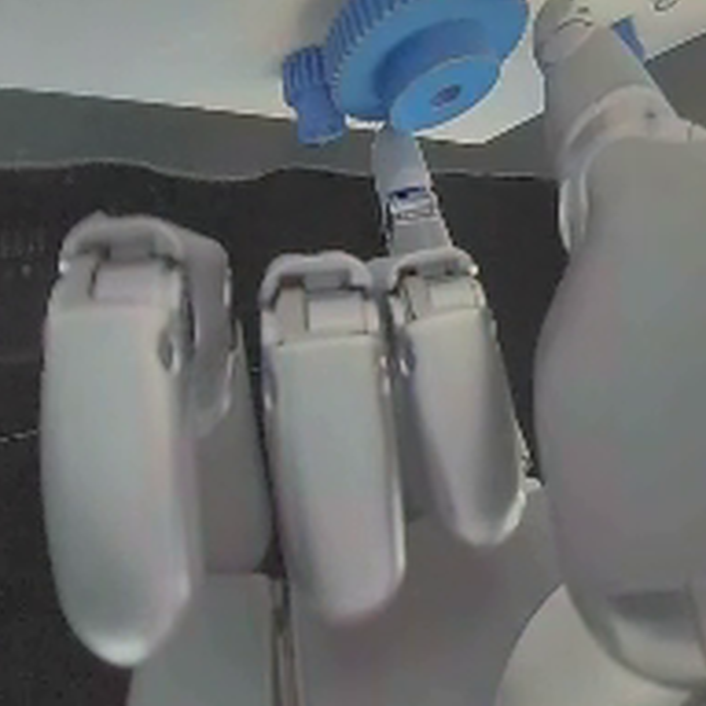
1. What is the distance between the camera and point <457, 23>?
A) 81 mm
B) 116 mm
B
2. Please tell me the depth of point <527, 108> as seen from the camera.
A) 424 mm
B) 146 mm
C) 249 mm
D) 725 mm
C
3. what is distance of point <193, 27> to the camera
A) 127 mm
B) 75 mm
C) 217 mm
A
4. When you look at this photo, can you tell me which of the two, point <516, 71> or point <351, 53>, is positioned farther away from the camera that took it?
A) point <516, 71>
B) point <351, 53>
A
